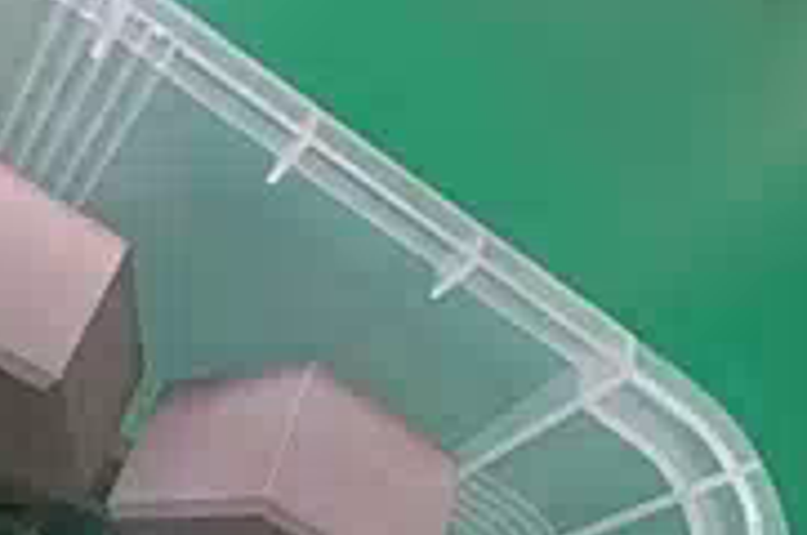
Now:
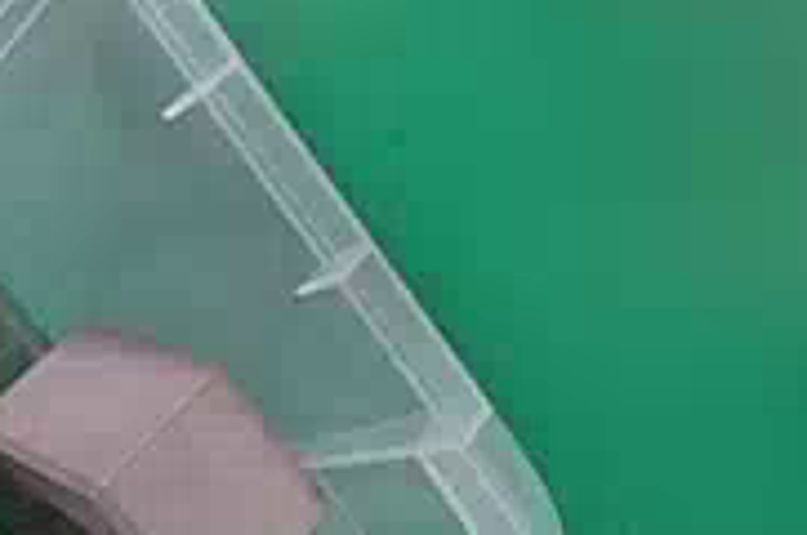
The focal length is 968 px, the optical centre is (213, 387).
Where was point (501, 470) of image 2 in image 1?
[664, 385]
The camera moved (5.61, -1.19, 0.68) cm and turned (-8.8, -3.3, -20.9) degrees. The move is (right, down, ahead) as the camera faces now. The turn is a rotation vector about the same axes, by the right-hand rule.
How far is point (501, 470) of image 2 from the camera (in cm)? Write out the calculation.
In image 1: (664, 385)
Lens distortion: small
With the camera's turn undone = (664, 385) rotated by (8.8, 3.3, 20.9) degrees = (729, 413)
Parallax in x = 729 - 501 = 228 px
Pixels from centre = 729 - 213 = 516 px
Depth = (focal length * move right - pixels from centre * move ahead) / parallax = (968 * 5.61 - 516 * 0.68) / 228 = (5430.48 - 350.88) / 228 = 5079.6 / 228 = 22.3 cm
